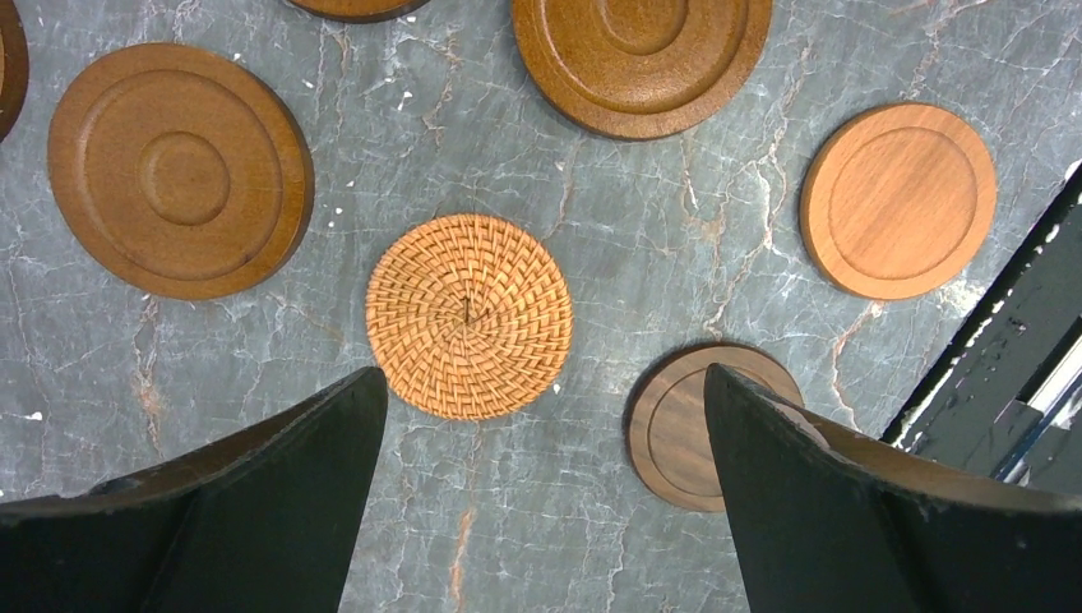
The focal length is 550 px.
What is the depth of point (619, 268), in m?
0.262
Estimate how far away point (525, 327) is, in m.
0.260
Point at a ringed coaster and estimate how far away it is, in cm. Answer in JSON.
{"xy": [641, 64], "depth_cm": 23.5}
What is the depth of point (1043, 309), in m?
0.271
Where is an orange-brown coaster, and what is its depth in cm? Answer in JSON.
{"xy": [900, 184], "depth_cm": 25.1}
